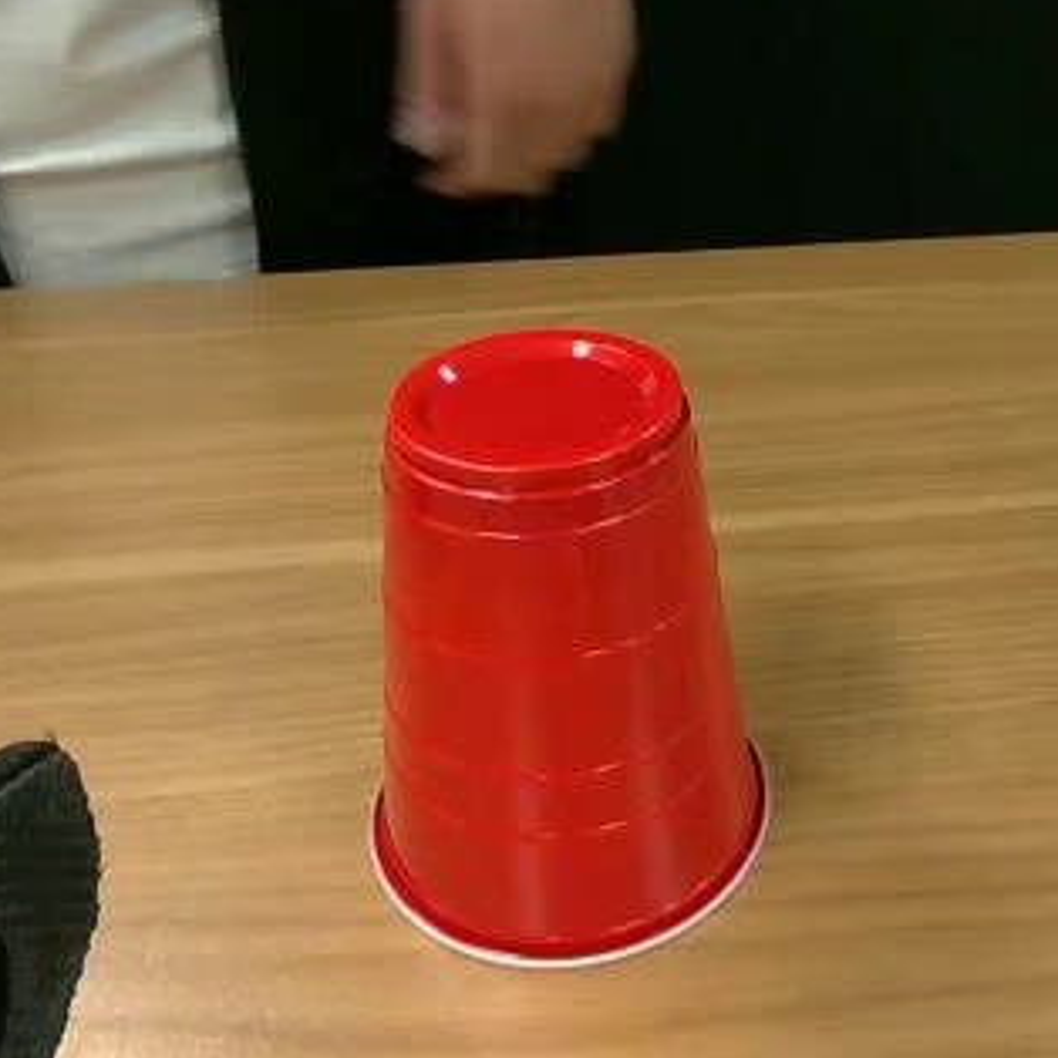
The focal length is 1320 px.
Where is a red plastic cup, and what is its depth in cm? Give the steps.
Pixel: (574, 806)
Edges: (569, 331), (569, 965)
Size in the image = 965 - 331 = 634 px
Physical size ~ 13.7 cm
Distance from the camera = focal length * physical size / size in the image = 1320 * 13.7 / 634 = 28.5 cm
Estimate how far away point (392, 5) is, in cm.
61.8
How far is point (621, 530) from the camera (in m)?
0.25
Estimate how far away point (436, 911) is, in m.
0.29
